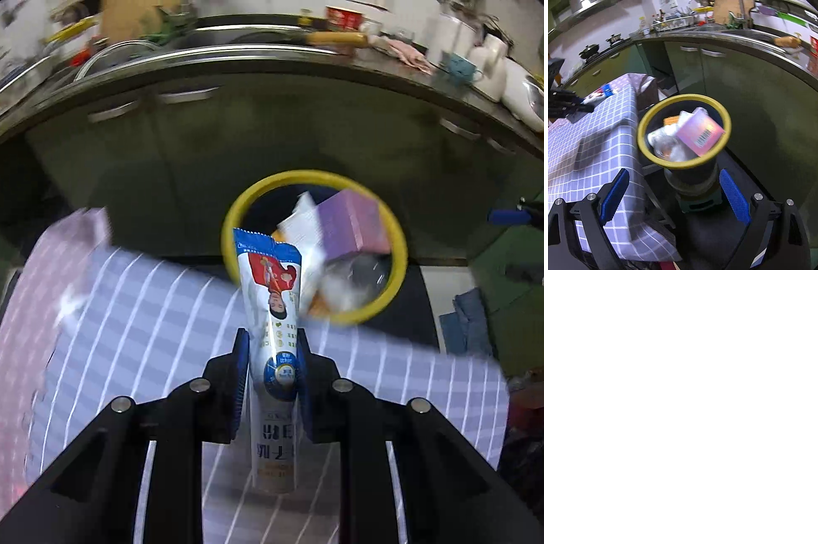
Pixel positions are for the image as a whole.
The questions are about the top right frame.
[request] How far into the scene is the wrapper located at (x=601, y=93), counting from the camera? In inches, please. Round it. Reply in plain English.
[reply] It's roughly 8in from the lens.
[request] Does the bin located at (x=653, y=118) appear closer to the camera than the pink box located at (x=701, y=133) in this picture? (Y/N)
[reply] N.
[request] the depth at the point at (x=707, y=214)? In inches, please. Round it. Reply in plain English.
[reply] The depth is 27in.
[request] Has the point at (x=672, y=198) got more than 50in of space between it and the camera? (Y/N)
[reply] N.
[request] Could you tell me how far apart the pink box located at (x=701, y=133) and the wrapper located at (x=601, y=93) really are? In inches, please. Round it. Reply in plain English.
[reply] Roughly 9in in a straight line.
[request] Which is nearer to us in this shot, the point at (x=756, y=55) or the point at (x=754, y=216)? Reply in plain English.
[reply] The point at (x=754, y=216), I think.
